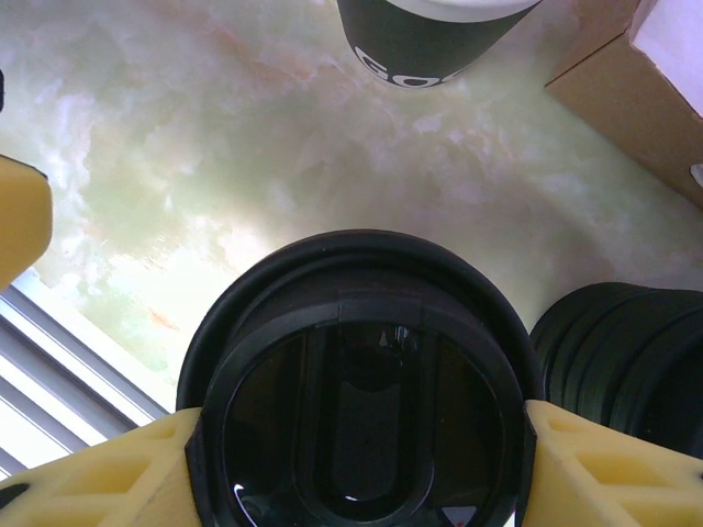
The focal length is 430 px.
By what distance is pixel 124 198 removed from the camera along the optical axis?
0.206 meters

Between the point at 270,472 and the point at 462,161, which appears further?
the point at 462,161

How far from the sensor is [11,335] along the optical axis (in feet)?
0.693

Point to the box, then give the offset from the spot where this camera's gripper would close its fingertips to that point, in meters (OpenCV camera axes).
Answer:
(637, 99), offset (0.108, -0.100, 0.071)

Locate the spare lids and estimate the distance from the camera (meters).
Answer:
(626,351), 0.145 meters

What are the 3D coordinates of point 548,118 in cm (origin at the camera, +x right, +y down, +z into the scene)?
(9.4, -7.1, 20.5)

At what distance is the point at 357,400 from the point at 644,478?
5.0 cm

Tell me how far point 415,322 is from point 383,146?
0.143 m

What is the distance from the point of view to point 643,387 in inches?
5.16

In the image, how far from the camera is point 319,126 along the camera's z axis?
0.670 feet

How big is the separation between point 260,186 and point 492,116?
0.382 ft

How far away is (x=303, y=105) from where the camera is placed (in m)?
0.203

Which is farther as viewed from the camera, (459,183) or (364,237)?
(459,183)

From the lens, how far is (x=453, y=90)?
0.668 feet

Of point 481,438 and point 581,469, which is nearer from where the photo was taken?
point 581,469

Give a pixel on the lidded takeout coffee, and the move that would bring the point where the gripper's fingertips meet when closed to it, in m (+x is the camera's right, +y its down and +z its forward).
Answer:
(357, 363), offset (-0.001, -0.016, -0.007)

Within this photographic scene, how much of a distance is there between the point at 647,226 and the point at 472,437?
0.179 metres

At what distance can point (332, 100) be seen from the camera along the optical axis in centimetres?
20.3

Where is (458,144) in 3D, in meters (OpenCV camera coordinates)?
(0.050, -0.058, 0.206)

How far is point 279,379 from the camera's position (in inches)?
3.40
